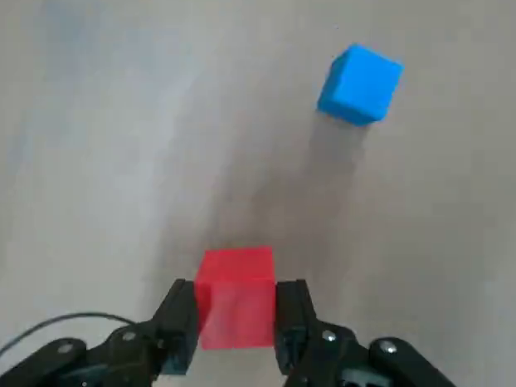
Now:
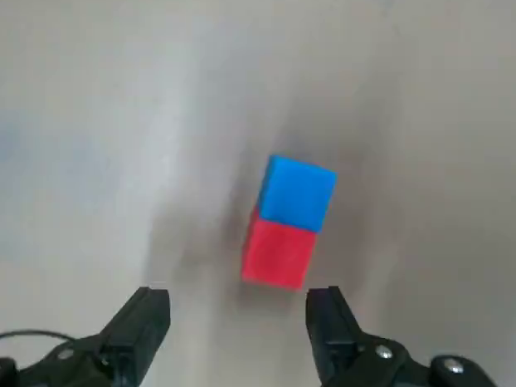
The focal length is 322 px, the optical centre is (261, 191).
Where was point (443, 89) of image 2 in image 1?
[474, 26]
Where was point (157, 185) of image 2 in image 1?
[215, 87]
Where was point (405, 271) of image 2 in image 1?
[432, 191]
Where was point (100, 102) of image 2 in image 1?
[170, 3]
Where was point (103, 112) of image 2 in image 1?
[171, 12]
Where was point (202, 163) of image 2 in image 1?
[259, 70]
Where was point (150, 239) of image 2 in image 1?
[204, 139]
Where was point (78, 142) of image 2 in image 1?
[145, 38]
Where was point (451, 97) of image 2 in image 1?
[481, 35]
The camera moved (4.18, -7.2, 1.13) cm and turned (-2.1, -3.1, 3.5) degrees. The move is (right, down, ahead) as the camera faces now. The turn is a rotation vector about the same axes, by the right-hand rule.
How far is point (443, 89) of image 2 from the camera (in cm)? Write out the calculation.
Match in image 1: (474, 26)
Lens distortion: small
Without the rotation = (474, 26) rotated by (2.1, 3.1, -3.5) degrees = (493, -10)
Shift in y = -10 - 89 = -99 px
Pixels from centre = -10 - 191 = -201 px
Depth = (focal length * move down - pixels from centre * move ahead) / shift = (322 * (-7.2) - (-201) * 1.13) / (-99) = (-2318.4 - (-227.13)) / (-99) = -2091.27 / (-99) = 21.1 cm
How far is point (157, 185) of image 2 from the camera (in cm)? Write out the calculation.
Match in image 1: (215, 87)
Lens distortion: small
Without the rotation = (215, 87) rotated by (2.1, 3.1, -3.5) degrees = (226, 77)
Shift in y = 77 - 185 = -108 px
Pixels from centre = 77 - 191 = -114 px
Depth = (focal length * move down - pixels from centre * move ahead) / shift = (322 * (-7.2) - (-114) * 1.13) / (-108) = (-2318.4 - (-128.82)) / (-108) = -2189.58 / (-108) = 20.3 cm
